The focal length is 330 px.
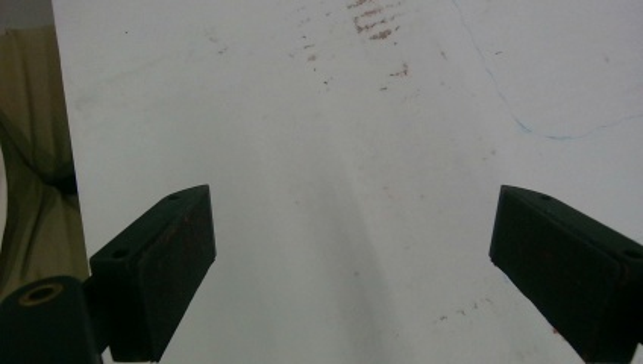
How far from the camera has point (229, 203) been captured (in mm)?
218

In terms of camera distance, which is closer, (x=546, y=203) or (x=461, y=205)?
(x=546, y=203)

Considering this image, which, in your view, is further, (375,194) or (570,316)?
(375,194)

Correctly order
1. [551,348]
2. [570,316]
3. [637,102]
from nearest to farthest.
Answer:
[570,316] → [551,348] → [637,102]

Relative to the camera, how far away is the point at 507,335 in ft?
0.627

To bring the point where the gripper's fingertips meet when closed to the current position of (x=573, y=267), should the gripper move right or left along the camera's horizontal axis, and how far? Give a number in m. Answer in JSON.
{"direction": "right", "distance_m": 0.045}

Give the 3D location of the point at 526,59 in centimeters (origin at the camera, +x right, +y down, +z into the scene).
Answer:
(14.7, -8.7, 23.3)

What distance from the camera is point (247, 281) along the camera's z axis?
0.675 ft

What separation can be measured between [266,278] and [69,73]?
216 mm

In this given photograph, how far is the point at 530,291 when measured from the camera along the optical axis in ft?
0.272

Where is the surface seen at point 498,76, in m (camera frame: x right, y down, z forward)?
(0.125, -0.074, 0.231)

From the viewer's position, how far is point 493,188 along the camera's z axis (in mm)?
212

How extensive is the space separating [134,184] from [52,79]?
23.9 centimetres

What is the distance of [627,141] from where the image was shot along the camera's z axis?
216mm

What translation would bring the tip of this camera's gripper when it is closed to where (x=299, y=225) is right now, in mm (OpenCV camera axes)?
(-23, 22, 100)

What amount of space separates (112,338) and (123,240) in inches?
0.75

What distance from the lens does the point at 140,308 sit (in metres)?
0.062

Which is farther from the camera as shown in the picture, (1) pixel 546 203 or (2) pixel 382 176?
(2) pixel 382 176

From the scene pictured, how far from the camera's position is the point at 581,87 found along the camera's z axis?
22.6 cm

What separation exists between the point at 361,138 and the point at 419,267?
91 millimetres

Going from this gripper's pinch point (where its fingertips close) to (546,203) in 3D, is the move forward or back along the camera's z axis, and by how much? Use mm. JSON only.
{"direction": "back", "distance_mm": 31}

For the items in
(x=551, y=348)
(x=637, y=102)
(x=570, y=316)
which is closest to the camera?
(x=570, y=316)

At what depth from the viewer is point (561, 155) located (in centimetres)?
21.5

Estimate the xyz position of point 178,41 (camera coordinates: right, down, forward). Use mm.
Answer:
(-109, -107, 250)

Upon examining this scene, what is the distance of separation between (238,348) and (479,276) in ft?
0.498

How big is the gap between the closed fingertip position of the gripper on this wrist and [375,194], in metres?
0.106

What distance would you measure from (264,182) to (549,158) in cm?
18.9
